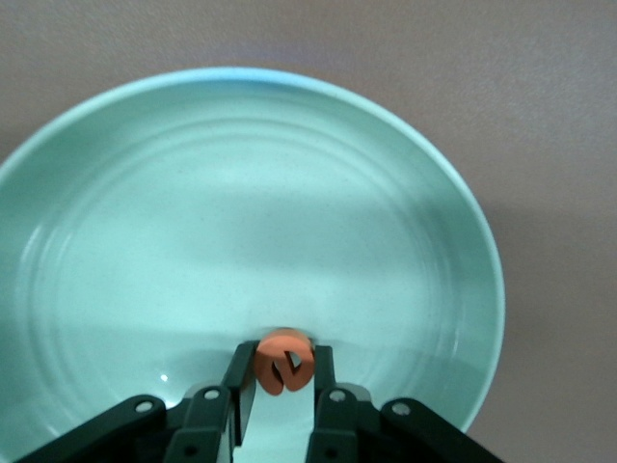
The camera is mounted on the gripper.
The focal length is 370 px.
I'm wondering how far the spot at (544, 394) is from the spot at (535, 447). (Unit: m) 0.034
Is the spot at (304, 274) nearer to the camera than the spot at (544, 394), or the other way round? spot at (304, 274)
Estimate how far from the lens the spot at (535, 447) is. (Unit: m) 0.197
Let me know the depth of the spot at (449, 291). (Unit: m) 0.154
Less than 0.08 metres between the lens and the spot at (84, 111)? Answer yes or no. No
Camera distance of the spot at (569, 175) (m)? 0.157
